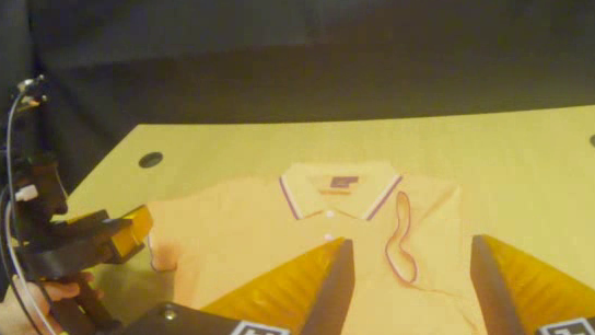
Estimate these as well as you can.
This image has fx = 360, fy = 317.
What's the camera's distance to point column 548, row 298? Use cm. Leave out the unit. 8.4
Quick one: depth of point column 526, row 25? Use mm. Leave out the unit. 441
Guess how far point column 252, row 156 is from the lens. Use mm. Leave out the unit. 614
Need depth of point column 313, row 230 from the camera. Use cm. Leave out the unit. 44.4
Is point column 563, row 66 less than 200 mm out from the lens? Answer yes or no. No
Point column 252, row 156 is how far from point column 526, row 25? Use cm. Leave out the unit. 54.3
